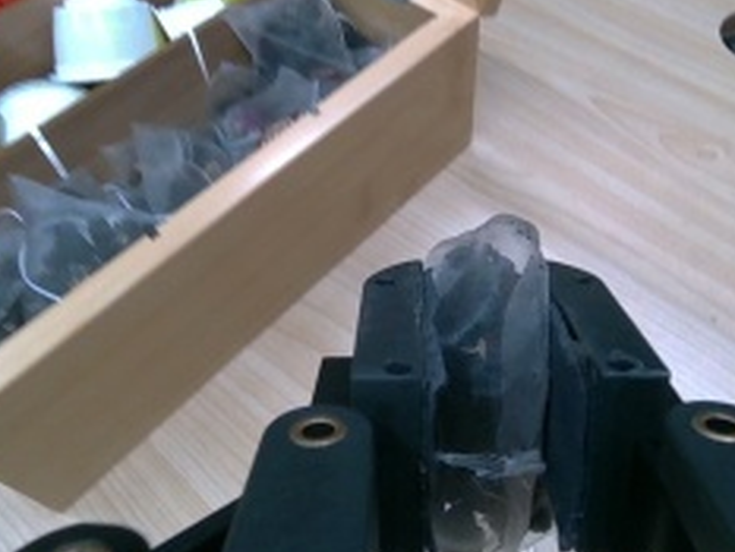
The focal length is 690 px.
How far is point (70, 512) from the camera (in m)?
0.239
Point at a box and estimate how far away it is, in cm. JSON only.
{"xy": [42, 414], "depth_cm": 20.3}
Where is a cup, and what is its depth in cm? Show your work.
Position in the image: (105, 36)
Endpoints: (55, 34), (159, 34)
Size in pixels = 159 − 55 = 104 px
Actual size ≈ 4.0 cm
Distance from the camera = focal length × actual size ÷ size in pixels = 690 × 4.0 ÷ 104 = 26.5 cm
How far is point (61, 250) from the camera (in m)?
0.214
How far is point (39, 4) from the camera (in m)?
0.283
